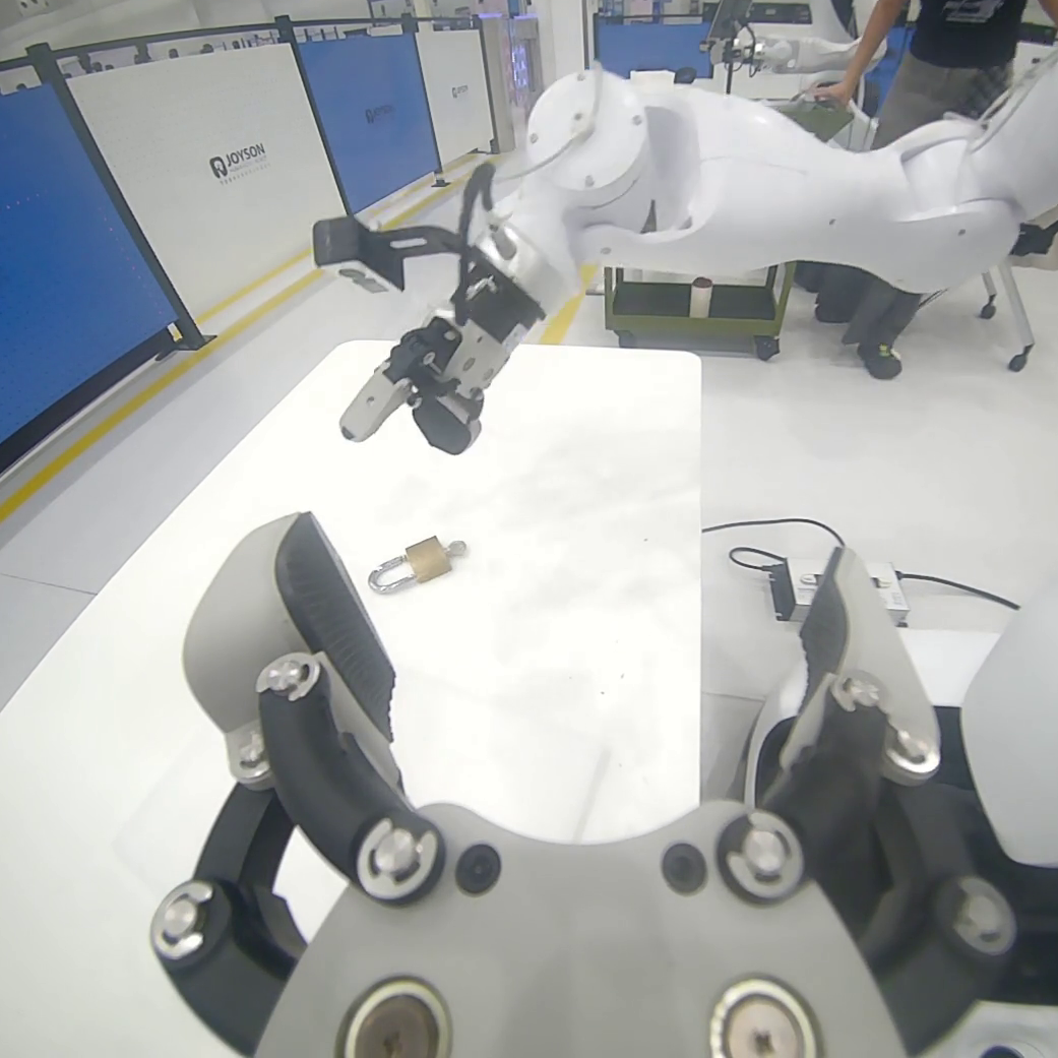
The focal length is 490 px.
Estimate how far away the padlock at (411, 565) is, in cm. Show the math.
Physical size ≈ 9.7 cm
Edges: (369, 584), (465, 543)
Size in pixels = √((465 - 369)² + (584 - 543)²) = 104 px
Distance from the camera = focal length · physical size / size in pixels = 490 · 9.7 / 104 = 45.7 cm
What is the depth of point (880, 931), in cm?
6.1
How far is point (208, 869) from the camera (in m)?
0.069
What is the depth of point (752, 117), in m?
0.292
